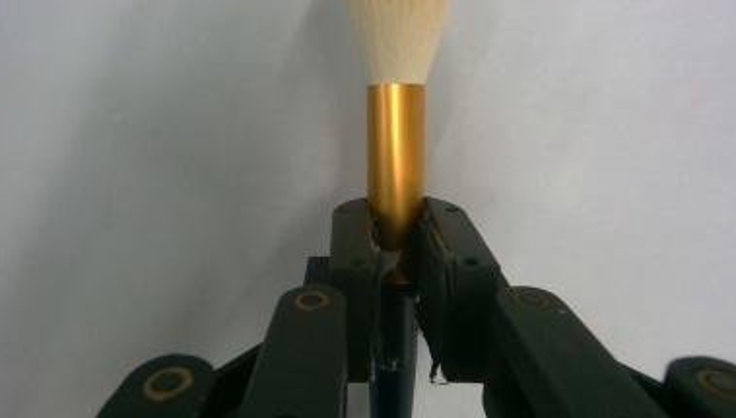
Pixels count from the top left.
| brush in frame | Yes. |
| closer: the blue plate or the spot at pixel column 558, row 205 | Blue plate not visible. |
